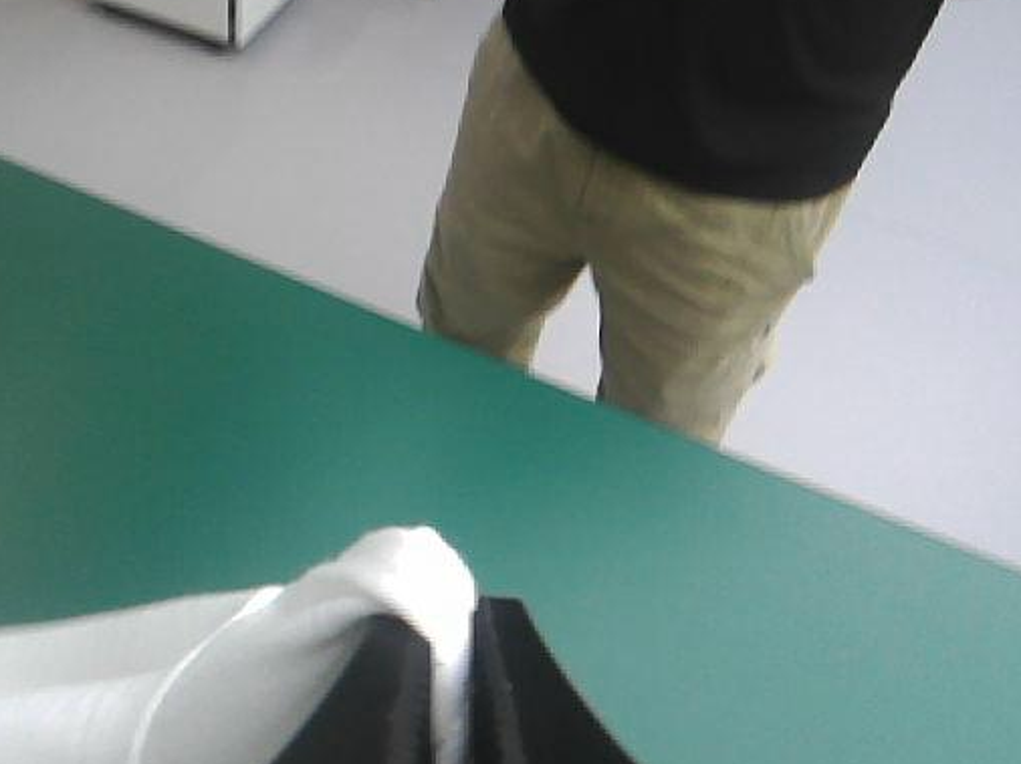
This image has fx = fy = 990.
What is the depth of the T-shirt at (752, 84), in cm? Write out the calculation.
Physical size ≈ 26.2 cm
Edge pixels: (539, 84), (898, 84)
Size in pixels = 898 − 539 = 359 px
Depth = focal length × physical size ÷ size in pixels = 990 × 26.2 ÷ 359 = 72.3 cm
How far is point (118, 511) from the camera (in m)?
0.592
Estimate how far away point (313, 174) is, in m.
2.148
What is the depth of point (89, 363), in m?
0.664
